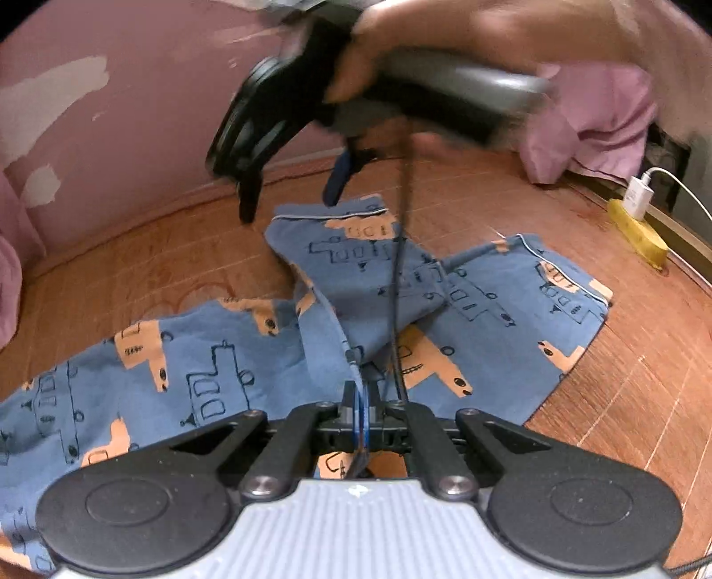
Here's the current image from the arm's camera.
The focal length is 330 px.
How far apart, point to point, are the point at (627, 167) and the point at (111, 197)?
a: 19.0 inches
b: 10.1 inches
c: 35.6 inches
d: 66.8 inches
c: 35.6 inches
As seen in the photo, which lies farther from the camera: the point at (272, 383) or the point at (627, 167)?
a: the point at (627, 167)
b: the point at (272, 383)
a: the point at (627, 167)
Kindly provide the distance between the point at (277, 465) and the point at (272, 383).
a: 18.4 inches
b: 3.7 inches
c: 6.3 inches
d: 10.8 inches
c: 6.3 inches
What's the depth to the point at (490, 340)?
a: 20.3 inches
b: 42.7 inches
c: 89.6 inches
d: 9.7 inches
d: 9.7 inches
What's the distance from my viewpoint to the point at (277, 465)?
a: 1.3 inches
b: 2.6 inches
b: 2.6 inches
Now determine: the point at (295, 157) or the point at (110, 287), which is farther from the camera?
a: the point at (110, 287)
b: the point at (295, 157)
b: the point at (295, 157)
